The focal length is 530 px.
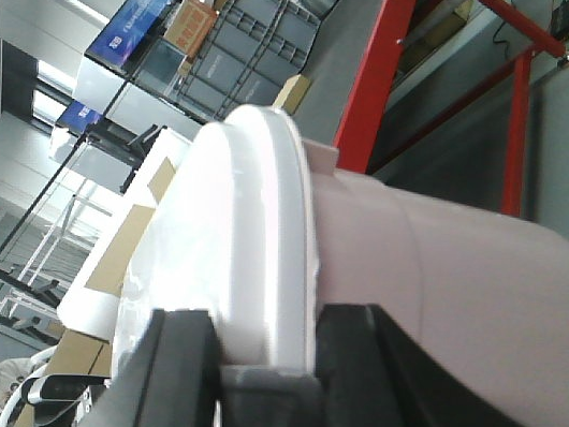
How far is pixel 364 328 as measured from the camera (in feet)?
0.323

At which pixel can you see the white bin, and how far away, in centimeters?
(433, 280), 14.1 centimeters

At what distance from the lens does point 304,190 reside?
12.7cm

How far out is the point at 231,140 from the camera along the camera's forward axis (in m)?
0.144

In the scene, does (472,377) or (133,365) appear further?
(472,377)

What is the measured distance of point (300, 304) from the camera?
0.108m

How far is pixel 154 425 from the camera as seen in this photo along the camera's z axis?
0.254 ft

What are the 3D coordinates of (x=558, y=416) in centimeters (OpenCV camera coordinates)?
(7.5, 5.6, 15.3)

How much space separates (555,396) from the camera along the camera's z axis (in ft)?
0.493

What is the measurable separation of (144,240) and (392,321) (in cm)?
13.3

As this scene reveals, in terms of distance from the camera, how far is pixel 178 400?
8.3 cm

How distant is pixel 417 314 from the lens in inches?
5.34

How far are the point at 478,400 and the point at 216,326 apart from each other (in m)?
0.049

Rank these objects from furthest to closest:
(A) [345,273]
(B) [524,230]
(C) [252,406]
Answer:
(B) [524,230] > (A) [345,273] > (C) [252,406]

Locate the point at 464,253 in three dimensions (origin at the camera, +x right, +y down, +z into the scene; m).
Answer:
(0.050, 0.011, 0.152)

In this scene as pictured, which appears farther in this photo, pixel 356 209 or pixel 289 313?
pixel 356 209

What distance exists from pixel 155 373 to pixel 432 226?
0.310 ft

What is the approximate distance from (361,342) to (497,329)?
0.065m
